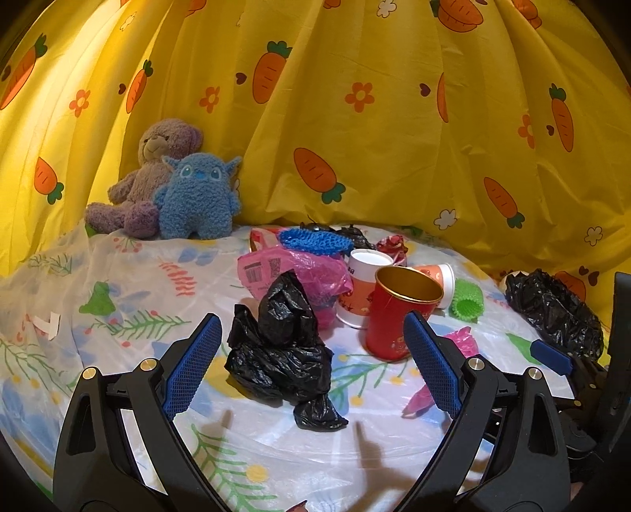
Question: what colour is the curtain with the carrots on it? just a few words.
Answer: bright yellow

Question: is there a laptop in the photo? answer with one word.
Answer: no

Question: Is the surface at (x=462, y=78) nearer to the camera than the crumpled black bag near (x=282, y=347), or the other way round? Reply in plain English.
Answer: Of the crumpled black bag near (x=282, y=347) and the surface at (x=462, y=78), the one in front from the camera's view is the crumpled black bag near (x=282, y=347).

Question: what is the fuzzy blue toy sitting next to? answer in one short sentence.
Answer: it's sitting next to a purplish teddy bear.

Question: Of the surface at (x=137, y=272) and the loose pink bag near (x=304, y=270), which sits deeper in the scene? Reply in plain English.
Answer: Between the surface at (x=137, y=272) and the loose pink bag near (x=304, y=270), the one lying at greater depth is the surface at (x=137, y=272).

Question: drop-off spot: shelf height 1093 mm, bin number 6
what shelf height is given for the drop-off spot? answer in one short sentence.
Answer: the shelf height is 1093 mm.

Question: Are the camera and the surface at (x=137, y=191) more than 21 centimetres apart? Return a boolean.
Answer: True

